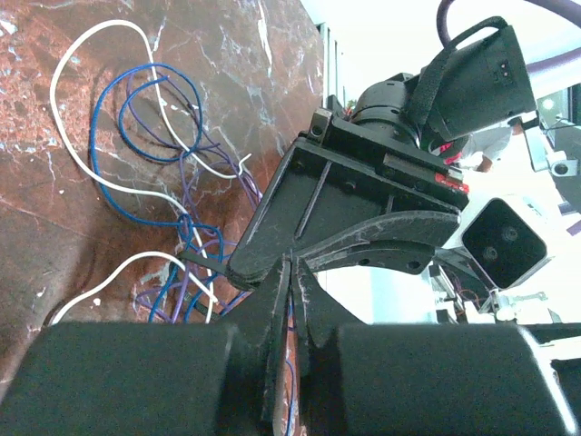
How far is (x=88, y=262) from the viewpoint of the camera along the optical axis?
6.60 inches

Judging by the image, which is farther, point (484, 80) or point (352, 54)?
point (352, 54)

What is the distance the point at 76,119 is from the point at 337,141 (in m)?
0.139

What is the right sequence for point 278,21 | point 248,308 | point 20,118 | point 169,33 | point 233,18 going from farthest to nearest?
point 278,21 > point 233,18 > point 169,33 > point 20,118 > point 248,308

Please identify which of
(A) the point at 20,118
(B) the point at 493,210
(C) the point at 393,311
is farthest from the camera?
(C) the point at 393,311

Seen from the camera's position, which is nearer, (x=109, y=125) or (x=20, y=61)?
(x=20, y=61)

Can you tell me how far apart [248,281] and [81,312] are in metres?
0.077

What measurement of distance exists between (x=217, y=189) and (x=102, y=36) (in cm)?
11.8

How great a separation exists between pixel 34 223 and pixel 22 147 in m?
0.035

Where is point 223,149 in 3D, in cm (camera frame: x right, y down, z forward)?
(-5.4, -5.6, 28.5)

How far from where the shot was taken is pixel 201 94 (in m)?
0.281

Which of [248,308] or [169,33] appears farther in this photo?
[169,33]

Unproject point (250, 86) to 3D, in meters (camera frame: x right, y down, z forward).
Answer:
(-0.041, -0.131, 0.350)

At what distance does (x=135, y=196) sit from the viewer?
201 millimetres

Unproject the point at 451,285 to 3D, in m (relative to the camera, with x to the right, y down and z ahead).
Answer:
(0.385, 0.160, 0.852)

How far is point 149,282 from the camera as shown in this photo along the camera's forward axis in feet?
0.633

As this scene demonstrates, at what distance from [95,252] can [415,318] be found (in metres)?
0.567

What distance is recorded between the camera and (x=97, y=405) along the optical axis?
30 mm

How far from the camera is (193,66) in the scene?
28.1 centimetres

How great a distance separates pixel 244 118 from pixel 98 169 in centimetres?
16.6

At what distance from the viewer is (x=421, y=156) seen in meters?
0.193

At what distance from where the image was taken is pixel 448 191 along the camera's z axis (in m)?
0.183

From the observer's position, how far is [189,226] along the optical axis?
0.228 metres
